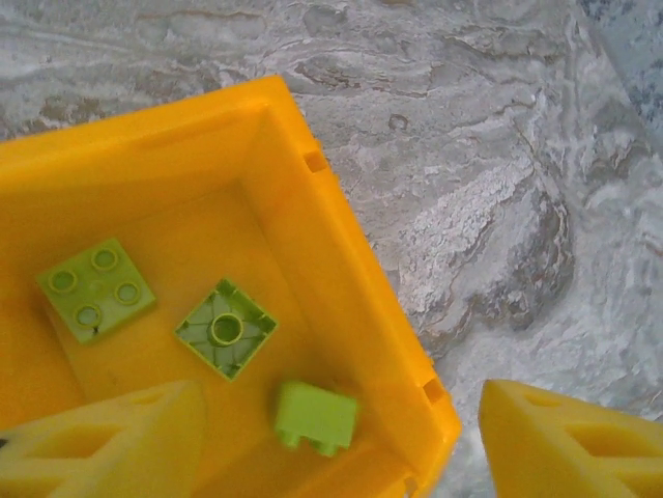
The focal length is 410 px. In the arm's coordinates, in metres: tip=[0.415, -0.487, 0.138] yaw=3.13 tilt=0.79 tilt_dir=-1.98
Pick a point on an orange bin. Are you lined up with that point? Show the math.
Orange bin: at (212, 186)
Going straight down, the gripper lands at: (259, 383)
Error right in the picture ≈ -0.029 m
Error up in the picture ≈ 0.087 m
Picture right, in the arm's axes = (cos(yaw), sin(yaw)) = (cos(3.13), sin(3.13)) = (-1.000, 0.012)
Picture up, in the arm's axes = (-sin(yaw), cos(yaw)) = (-0.012, -1.000)
Move = error right × picture right + error up × picture up = -0.029 × (-1.000, 0.012) + 0.087 × (-0.012, -1.000) = (0.028, -0.087) m
Goal = tip + move = (0.415, -0.487) + (0.028, -0.087) = (0.443, -0.574) m
Length of the move = √(0.028² + (-0.087)²) = 0.091 m
Lined up (within 0.02 m)? 0.091 ≥ 0.02, so no
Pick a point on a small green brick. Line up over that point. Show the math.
Small green brick: at (95, 289)
Going straight down, the gripper lands at: (259, 383)
Error right in the picture ≈ -0.070 m
Error up in the picture ≈ 0.036 m
Picture right, in the arm's axes = (cos(yaw), sin(yaw)) = (cos(3.13), sin(3.13)) = (-1.000, 0.012)
Picture up, in the arm's axes = (-sin(yaw), cos(yaw)) = (-0.012, -1.000)
Move = error right × picture right + error up × picture up = -0.070 × (-1.000, 0.012) + 0.036 × (-0.012, -1.000) = (0.070, -0.037) m
Goal = tip + move = (0.415, -0.487) + (0.070, -0.037) = (0.485, -0.524) m
Length of the move = √(0.070² + (-0.037)²) = 0.079 m
Lined up before moving (within 0.02 m)? 0.079 ≥ 0.02, so no
